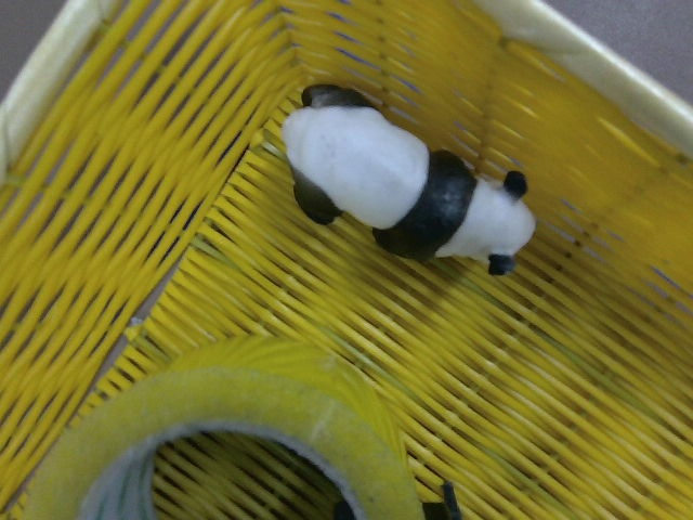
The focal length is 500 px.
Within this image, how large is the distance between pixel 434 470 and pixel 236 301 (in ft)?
0.307

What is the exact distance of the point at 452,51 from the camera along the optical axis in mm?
135

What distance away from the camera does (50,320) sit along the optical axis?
0.158m

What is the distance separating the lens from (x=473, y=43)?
129mm

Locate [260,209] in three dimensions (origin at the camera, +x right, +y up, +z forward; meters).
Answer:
(-0.031, 0.018, 0.182)

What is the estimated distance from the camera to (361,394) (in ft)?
0.433

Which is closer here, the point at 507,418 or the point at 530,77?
the point at 530,77

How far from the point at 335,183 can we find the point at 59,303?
0.097 meters

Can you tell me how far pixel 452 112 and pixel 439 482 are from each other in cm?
12.7

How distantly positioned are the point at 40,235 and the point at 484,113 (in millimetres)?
133

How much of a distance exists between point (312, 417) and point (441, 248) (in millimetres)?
60

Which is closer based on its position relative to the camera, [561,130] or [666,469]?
[561,130]

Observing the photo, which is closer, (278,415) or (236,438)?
(278,415)

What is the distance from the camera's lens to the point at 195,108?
15.6cm

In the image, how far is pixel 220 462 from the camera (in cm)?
18.6

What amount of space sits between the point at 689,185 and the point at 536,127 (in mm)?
40

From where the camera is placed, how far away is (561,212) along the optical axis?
0.529 ft

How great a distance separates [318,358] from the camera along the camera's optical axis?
5.55 inches

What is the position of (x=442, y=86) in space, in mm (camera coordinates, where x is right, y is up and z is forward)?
(28, 50, 147)

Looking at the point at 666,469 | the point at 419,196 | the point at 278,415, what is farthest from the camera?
the point at 666,469

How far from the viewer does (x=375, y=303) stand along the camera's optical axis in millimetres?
181

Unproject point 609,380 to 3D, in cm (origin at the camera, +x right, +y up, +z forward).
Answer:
(9.1, -4.2, 17.3)

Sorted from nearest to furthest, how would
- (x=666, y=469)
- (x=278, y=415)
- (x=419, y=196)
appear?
(x=278, y=415) → (x=419, y=196) → (x=666, y=469)
